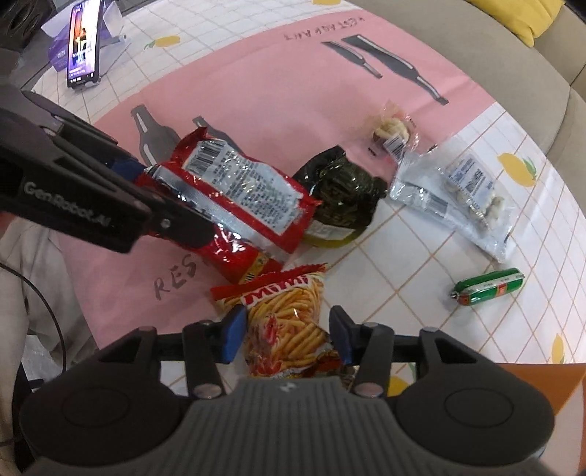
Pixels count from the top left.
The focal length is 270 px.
Estimate the camera's range to the small wrapped pastry at pixel x=392, y=129. Answer in inches. about 8.6 inches
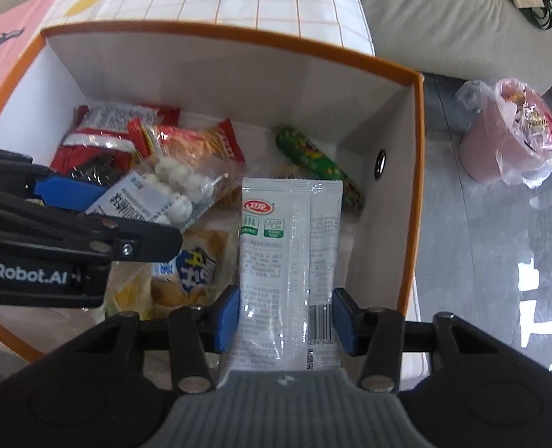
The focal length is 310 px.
Estimate the camera's range to the white sachet at pixel x=288, y=257. Answer in inches. about 5.6 inches
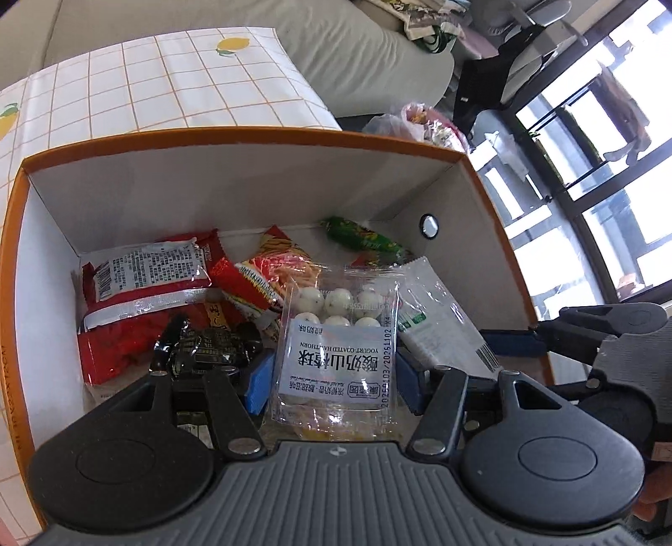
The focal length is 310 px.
Estimate the camera's range to the orange-rimmed white box at pixel x=235, y=139. Answer in inches. about 5.5 inches
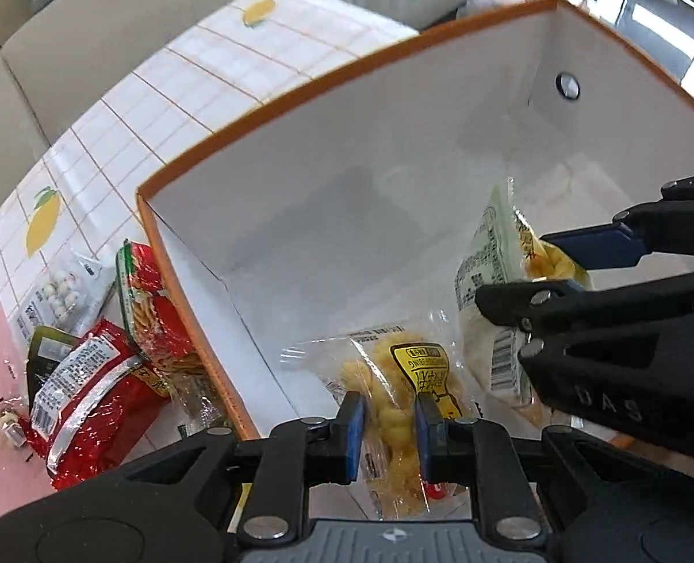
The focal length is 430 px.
Estimate the camera's range to the orange-rimmed white box at pixel x=334, y=217. Answer in inches. about 11.6 inches
